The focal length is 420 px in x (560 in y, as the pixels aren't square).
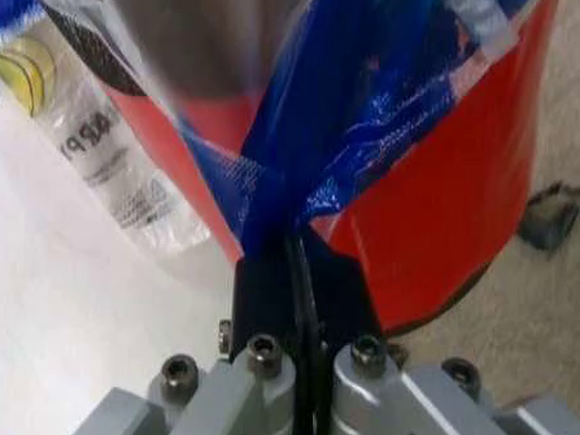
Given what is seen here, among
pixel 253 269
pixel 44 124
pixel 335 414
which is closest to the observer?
pixel 335 414

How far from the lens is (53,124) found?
338 millimetres

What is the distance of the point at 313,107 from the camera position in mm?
116

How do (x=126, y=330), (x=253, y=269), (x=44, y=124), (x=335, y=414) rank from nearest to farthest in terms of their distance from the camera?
(x=335, y=414) < (x=253, y=269) < (x=44, y=124) < (x=126, y=330)

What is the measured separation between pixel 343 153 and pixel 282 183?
1.9 centimetres

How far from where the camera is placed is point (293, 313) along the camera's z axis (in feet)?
0.34

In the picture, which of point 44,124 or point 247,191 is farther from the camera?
point 44,124

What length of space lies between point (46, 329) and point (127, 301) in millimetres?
75

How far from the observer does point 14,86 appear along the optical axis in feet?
1.06

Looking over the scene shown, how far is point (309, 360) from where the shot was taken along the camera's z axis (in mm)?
97

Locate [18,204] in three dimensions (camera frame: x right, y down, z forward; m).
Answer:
(-0.233, -0.009, 0.343)

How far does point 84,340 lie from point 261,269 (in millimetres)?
327

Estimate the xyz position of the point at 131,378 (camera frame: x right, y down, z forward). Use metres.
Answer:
(-0.160, 0.122, 0.409)

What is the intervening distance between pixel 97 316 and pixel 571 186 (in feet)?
1.44

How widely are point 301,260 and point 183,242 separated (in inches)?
10.75

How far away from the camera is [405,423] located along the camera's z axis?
77mm

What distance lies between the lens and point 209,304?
461mm

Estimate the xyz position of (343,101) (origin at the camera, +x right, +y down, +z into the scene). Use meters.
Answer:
(0.015, -0.024, 0.119)

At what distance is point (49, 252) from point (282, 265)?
0.32 meters

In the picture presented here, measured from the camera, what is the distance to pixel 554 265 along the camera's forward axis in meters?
0.37

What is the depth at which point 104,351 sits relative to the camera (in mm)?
391

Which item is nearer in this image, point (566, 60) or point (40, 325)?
point (40, 325)

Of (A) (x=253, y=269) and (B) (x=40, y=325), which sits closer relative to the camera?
(A) (x=253, y=269)
